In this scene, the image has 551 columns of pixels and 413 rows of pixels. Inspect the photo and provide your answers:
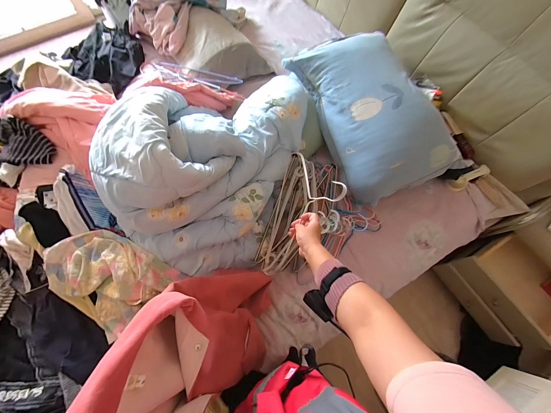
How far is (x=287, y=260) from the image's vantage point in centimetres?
79.7

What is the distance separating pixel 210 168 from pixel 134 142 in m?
0.185

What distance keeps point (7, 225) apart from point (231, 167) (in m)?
0.828

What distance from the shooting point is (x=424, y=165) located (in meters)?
0.798

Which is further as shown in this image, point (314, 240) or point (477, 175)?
point (477, 175)

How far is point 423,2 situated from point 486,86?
1.340ft

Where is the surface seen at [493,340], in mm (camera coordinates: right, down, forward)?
(963, 595, 1042)

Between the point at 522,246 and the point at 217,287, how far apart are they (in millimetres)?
1196

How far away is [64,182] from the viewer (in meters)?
0.751

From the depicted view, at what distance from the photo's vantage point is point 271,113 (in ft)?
2.639

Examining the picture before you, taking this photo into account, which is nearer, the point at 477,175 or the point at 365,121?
the point at 365,121

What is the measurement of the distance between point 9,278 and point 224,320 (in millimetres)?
767

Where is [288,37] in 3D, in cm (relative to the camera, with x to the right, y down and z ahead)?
(6.5, -88.0, 122.4)

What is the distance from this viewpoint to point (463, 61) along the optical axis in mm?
878

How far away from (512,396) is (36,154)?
5.790 feet

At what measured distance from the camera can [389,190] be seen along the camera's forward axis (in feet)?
2.792

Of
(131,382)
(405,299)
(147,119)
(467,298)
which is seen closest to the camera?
(131,382)

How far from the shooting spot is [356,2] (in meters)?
1.112

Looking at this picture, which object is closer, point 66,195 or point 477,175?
point 66,195

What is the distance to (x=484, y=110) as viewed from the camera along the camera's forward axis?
88.4cm

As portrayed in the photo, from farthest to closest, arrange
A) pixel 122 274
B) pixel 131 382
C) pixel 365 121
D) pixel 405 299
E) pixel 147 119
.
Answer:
pixel 405 299, pixel 365 121, pixel 122 274, pixel 147 119, pixel 131 382

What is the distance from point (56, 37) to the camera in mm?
1703

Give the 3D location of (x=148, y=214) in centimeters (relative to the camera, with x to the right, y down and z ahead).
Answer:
(-33.5, 2.2, 62.4)
